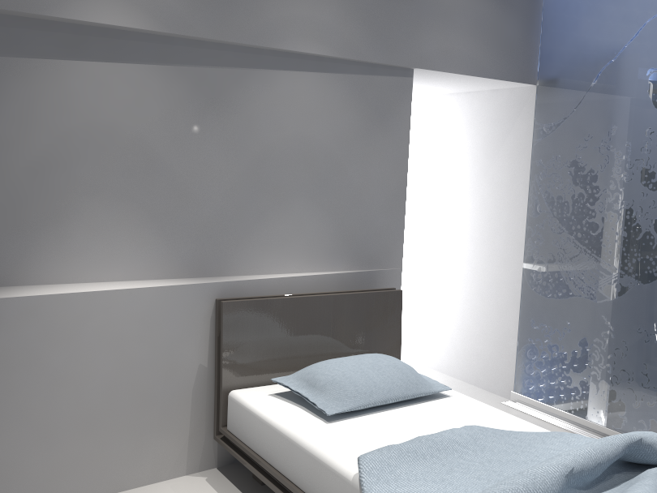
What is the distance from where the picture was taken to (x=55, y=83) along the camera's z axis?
2.96 meters

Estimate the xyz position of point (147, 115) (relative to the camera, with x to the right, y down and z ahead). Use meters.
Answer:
(-0.81, -0.58, 3.18)

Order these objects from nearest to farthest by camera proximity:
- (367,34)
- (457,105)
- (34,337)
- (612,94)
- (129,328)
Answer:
(34,337), (129,328), (367,34), (612,94), (457,105)

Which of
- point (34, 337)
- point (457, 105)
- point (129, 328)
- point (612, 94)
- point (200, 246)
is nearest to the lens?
point (34, 337)

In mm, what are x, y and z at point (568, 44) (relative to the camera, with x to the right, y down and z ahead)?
(1392, -1176, 4217)

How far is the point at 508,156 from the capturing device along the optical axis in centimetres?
466

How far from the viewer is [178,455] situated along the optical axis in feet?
10.8

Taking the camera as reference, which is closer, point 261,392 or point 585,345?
point 261,392

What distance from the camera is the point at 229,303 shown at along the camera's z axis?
326 cm

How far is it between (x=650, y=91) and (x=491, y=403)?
6.83 ft

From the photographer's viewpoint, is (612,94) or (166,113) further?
(612,94)

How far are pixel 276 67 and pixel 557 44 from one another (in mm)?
1819

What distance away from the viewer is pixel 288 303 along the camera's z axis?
3.43 meters

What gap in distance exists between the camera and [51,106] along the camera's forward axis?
9.71 ft

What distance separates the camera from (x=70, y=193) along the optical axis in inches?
120

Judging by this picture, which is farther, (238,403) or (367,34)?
(367,34)

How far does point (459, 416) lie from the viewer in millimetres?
3061

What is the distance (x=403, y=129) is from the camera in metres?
3.95

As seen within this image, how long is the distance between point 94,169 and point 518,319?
281cm

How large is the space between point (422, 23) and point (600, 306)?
6.06 ft

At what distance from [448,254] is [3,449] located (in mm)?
3269

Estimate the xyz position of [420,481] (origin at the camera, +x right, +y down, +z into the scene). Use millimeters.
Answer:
(294, 752, 2314)

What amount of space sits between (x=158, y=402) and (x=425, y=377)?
1240 millimetres
